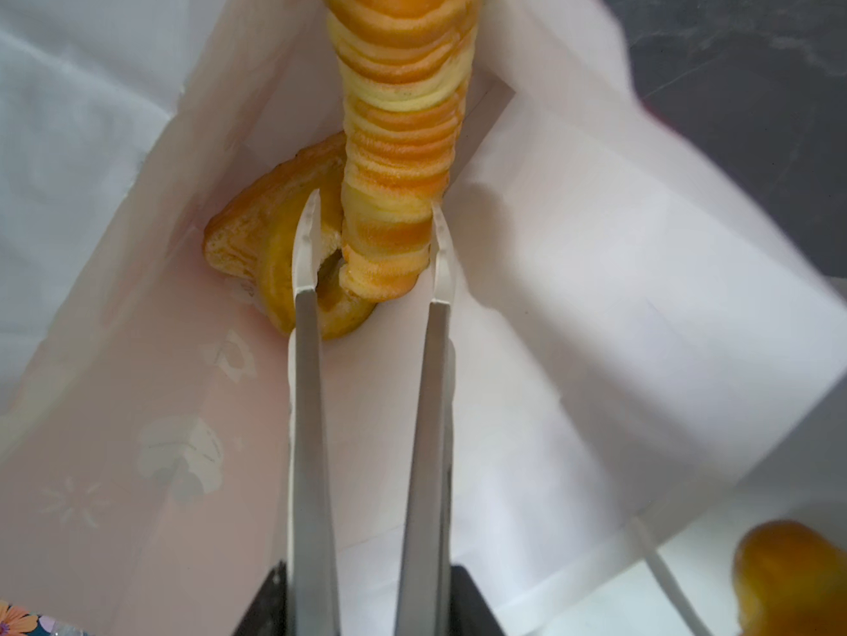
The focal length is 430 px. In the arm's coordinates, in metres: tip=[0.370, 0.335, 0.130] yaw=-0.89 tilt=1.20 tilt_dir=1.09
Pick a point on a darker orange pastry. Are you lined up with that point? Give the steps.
Darker orange pastry: pixel (254, 254)
Going straight down, the gripper lands at: (576, 603)
Offset right in the image ~ -0.089 m
Offset up in the image ~ 0.153 m
Image right, in the arm's axes = (cos(yaw), sin(yaw)) = (cos(-0.89), sin(-0.89)) = (0.629, -0.777)
Image up, in the arm's axes = (-sin(yaw), cos(yaw)) = (0.777, 0.629)
Move = offset right * image right + offset up * image up = -0.089 * (0.629, -0.777) + 0.153 * (0.777, 0.629) = (0.063, 0.165) m
Goal = tip + move = (0.370, 0.335) + (0.063, 0.165) = (0.433, 0.500) m
Length of the move = sqrt(0.063**2 + 0.165**2) = 0.177 m
Lined up (within 0.02 m)? 0.177 >= 0.02, so no
